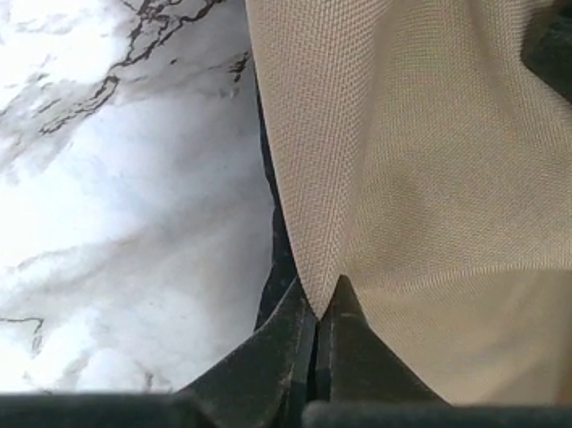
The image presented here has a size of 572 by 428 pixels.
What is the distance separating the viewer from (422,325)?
0.642ft

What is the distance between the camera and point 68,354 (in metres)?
0.178

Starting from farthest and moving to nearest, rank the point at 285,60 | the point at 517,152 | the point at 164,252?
the point at 164,252 → the point at 517,152 → the point at 285,60

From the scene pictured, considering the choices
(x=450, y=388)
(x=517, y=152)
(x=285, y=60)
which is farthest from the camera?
(x=450, y=388)

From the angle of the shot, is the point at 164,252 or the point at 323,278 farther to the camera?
the point at 164,252

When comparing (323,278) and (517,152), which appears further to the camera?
(517,152)

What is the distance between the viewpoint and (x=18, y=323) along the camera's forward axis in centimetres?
17.0

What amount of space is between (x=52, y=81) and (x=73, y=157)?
0.019 meters

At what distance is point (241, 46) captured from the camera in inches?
6.24

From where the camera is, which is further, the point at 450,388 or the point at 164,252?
the point at 450,388

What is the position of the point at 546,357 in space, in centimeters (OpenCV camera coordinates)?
(9.6, 5.3, 22.4)

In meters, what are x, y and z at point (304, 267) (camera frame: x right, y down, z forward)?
(0.004, 0.010, 0.121)

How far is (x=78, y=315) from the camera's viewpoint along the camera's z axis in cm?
17.5

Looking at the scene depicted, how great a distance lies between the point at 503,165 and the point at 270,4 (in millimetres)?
75

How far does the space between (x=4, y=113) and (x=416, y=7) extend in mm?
94

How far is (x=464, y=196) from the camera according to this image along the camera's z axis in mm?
159

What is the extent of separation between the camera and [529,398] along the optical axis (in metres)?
0.234

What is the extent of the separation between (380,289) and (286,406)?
0.100 metres

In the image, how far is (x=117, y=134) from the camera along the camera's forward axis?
0.158 meters

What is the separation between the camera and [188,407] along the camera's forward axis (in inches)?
1.59

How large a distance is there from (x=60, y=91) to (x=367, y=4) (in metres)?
0.077

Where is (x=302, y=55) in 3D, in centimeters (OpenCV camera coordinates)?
(0.3, -2.8, 11.2)
